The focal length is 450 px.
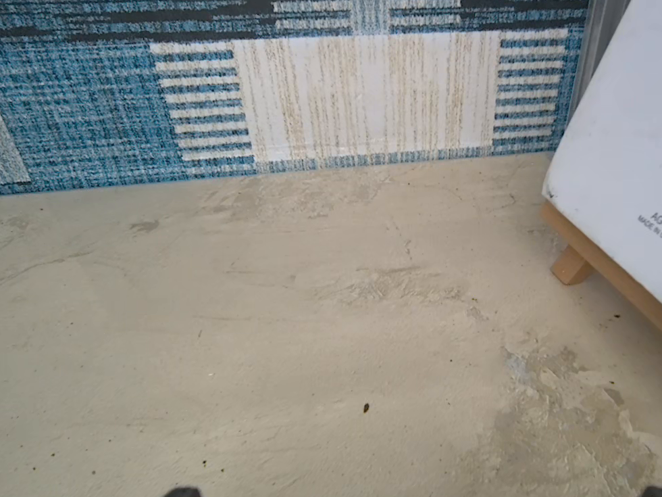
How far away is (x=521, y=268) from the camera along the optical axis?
0.316 meters

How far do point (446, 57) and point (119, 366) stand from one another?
0.365 meters

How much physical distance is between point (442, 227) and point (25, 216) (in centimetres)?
35.1

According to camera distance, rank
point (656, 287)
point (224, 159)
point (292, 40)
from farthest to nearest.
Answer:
point (224, 159) > point (292, 40) > point (656, 287)

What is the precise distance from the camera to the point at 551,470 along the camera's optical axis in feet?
0.653

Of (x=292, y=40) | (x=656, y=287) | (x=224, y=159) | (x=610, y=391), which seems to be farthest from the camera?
(x=224, y=159)

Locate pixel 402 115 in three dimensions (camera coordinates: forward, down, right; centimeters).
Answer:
(46.6, -12.7, 7.8)

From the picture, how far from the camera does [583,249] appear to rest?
0.832 ft

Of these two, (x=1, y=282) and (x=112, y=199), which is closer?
(x=1, y=282)

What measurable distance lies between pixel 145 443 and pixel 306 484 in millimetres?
85

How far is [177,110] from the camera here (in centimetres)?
46.8

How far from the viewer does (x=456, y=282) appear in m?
0.312

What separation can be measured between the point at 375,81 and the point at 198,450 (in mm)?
341

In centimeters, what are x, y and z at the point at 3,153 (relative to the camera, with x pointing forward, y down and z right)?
(49.0, -8.0, -29.2)

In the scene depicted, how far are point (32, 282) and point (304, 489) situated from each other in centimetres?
25.7

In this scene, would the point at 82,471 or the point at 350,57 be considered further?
the point at 350,57

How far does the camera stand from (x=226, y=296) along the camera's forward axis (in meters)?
0.328

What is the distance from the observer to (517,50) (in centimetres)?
43.1

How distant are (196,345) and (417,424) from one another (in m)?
0.143

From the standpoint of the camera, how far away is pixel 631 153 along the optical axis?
20.8 centimetres

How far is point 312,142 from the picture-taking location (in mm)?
481

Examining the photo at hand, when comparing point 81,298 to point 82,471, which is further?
point 81,298

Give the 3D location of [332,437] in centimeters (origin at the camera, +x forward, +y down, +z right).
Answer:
(23.1, 8.9, 0.3)
